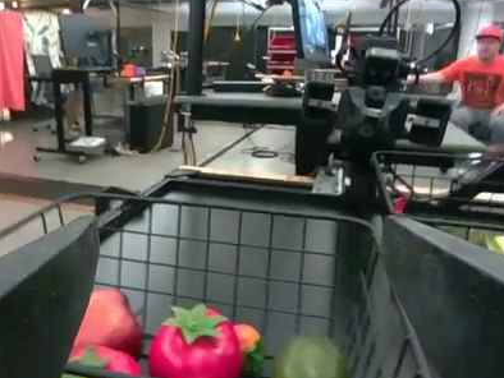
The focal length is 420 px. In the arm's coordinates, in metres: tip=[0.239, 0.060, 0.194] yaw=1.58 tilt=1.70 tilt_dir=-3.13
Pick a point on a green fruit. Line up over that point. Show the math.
Green fruit: pixel (308, 367)
Spot straight below the gripper: below the picture
Error right in the picture ≈ 0.061 m
Error up in the picture ≈ 0.144 m
Picture right, in the arm's axes = (cos(yaw), sin(yaw)) = (cos(1.58), sin(1.58)) = (-0.009, 1.000)
Picture up, in the arm's axes = (-sin(yaw), cos(yaw)) = (-1.000, -0.009)
Move = error right × picture right + error up × picture up = 0.061 × (-0.009, 1.000) + 0.144 × (-1.000, -0.009) = (-0.145, 0.060) m
Target = tip + move = (0.239, 0.060) + (-0.145, 0.060) = (0.094, 0.120) m
Distance to move = √((-0.145)² + 0.060²) = 0.157 m
Lined up to begin with (within 0.02 m)? 0.157 ≥ 0.02, so no
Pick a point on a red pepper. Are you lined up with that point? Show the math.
Red pepper: pixel (195, 359)
Spot straight below the gripper: below the picture
Error right in the picture ≈ -0.017 m
Error up in the picture ≈ 0.146 m
Picture right, in the arm's axes = (cos(yaw), sin(yaw)) = (cos(1.58), sin(1.58)) = (-0.009, 1.000)
Picture up, in the arm's axes = (-sin(yaw), cos(yaw)) = (-1.000, -0.009)
Move = error right × picture right + error up × picture up = -0.017 × (-0.009, 1.000) + 0.146 × (-1.000, -0.009) = (-0.146, -0.018) m
Target = tip + move = (0.239, 0.060) + (-0.146, -0.018) = (0.093, 0.042) m
Distance to move = √((-0.146)² + (-0.018)²) = 0.147 m
Lined up (within 0.02 m)? 0.147 ≥ 0.02, so no
